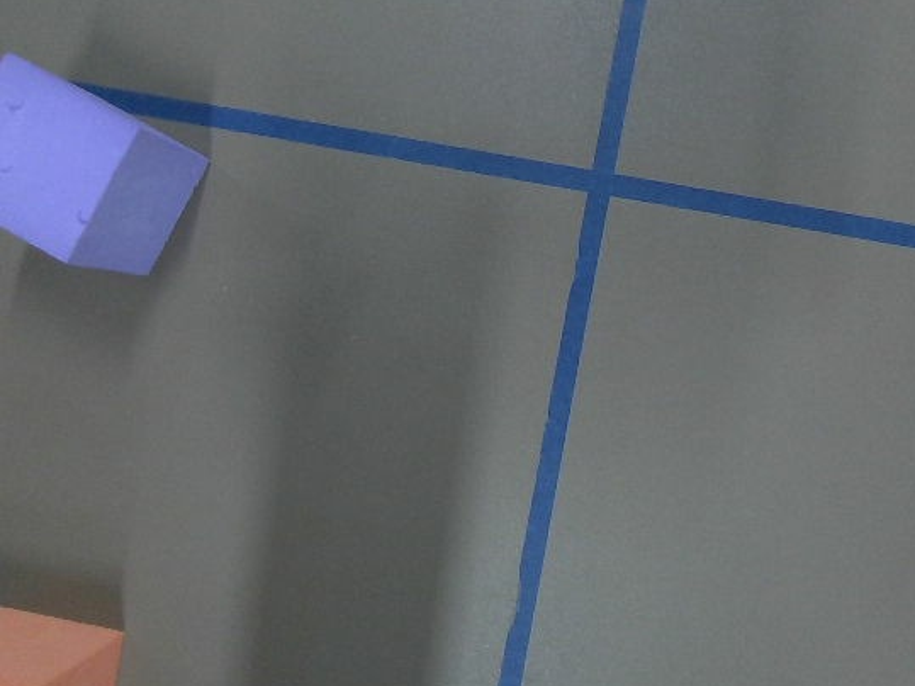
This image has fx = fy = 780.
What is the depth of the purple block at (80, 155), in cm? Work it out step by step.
Real span ≈ 6.1 cm
Opposite edges: (32, 244), (109, 104)
Apparent span = √((109 - 32)² + (244 - 104)²) = 160 px
Distance from the camera = focal length × real span / apparent span = 780 × 6.1 / 160 = 29.7 cm
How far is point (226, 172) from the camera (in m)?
0.359
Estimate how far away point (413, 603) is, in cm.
35.7
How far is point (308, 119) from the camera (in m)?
0.359
